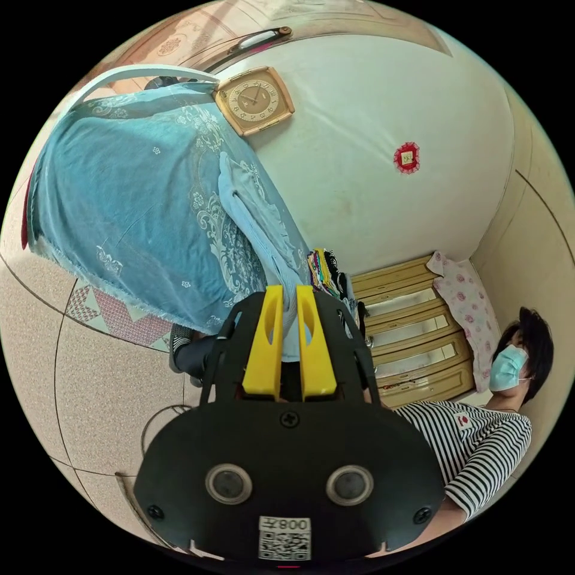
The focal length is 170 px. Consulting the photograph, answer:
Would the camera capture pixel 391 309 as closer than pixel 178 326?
No

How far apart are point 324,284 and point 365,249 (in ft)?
3.15

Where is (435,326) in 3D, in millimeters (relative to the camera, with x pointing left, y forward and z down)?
(-2048, 1790, 486)

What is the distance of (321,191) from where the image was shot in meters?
1.32

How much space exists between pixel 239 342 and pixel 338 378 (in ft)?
0.16

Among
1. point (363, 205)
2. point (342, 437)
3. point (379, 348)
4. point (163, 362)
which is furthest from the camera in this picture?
point (379, 348)

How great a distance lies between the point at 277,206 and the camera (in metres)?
1.12

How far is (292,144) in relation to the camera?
95.1cm

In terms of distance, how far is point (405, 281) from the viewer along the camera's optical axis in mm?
2156

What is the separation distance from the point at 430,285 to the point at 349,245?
1.43m

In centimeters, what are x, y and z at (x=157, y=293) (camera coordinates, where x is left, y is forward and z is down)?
(42.5, 44.3, 0.6)

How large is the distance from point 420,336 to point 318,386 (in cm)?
257.0

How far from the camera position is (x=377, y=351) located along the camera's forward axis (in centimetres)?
199.4

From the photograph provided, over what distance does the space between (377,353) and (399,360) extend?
34.1 centimetres

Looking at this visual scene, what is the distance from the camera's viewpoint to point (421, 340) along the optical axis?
1.80 metres

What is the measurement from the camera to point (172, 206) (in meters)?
0.32

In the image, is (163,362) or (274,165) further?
(274,165)

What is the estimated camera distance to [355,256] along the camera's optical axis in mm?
2171

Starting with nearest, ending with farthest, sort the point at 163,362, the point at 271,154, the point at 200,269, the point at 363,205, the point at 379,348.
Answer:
the point at 200,269
the point at 163,362
the point at 271,154
the point at 363,205
the point at 379,348

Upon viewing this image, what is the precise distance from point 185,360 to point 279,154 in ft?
4.73

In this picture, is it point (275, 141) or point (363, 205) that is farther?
point (363, 205)

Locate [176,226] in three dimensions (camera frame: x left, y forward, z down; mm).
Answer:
(272, 335, -158)

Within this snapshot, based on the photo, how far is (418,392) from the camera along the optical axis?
1.53 meters
